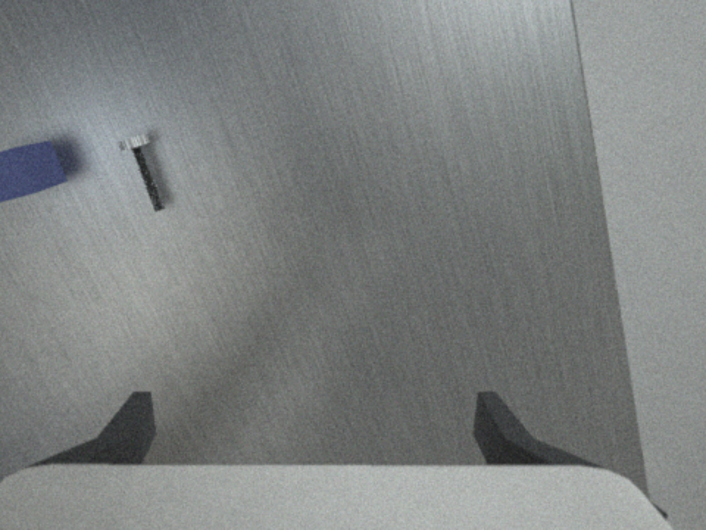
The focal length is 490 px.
Of the block @ column 12, row 174 and the spot at pixel column 652, row 320, the one sitting further away is the spot at pixel column 652, row 320.
From the lens, the bolt @ column 143, row 168 is about 232 millimeters away.
The estimated depth of the spot at pixel column 597, row 53 from the camera is 887 millimeters.
Judging by eye, the spot at pixel column 534, row 379 is 294 millimeters from the camera.
The distance from the bolt @ column 143, row 168 to the block @ column 12, row 174 is 58 millimeters.
The real-world distance between the spot at pixel column 309, row 380 and the spot at pixel column 534, row 379 is approximately 131 millimeters.
